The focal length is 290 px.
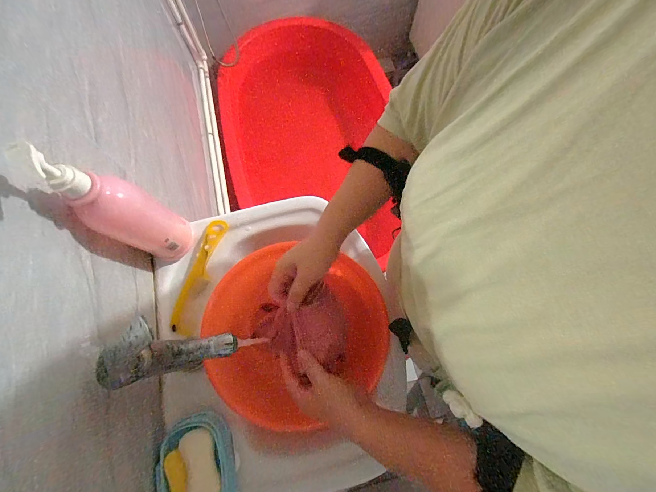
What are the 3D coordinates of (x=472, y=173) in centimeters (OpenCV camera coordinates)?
(11.0, -5.5, 21.8)

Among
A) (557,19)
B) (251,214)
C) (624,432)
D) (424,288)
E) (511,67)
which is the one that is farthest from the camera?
(251,214)

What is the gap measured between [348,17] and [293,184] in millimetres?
1003

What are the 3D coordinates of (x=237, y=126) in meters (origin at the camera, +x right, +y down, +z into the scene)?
(-0.460, -0.606, 1.457)

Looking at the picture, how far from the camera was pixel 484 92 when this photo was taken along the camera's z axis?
0.207 meters

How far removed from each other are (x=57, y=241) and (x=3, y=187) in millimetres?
73

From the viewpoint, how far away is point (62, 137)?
1.255ft

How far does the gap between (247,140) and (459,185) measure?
4.827 feet

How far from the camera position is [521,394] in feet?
0.629

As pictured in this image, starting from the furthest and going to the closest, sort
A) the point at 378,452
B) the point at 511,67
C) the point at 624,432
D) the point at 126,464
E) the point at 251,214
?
the point at 251,214
the point at 126,464
the point at 378,452
the point at 511,67
the point at 624,432

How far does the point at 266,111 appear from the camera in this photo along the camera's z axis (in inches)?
58.60

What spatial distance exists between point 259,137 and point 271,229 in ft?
3.731

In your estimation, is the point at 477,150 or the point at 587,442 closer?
the point at 587,442

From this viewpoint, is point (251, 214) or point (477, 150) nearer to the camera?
point (477, 150)

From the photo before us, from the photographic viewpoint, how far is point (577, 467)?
0.168m

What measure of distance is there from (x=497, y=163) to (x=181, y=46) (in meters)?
1.355

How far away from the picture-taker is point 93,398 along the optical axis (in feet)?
1.241

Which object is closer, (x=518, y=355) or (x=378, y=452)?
(x=518, y=355)

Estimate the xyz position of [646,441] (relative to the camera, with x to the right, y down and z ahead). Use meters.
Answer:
(0.153, 0.094, 0.138)

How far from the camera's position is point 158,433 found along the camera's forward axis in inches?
15.85

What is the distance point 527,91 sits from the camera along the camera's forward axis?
0.181 m

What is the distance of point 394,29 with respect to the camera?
68.07 inches

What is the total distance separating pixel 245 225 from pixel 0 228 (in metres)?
0.311
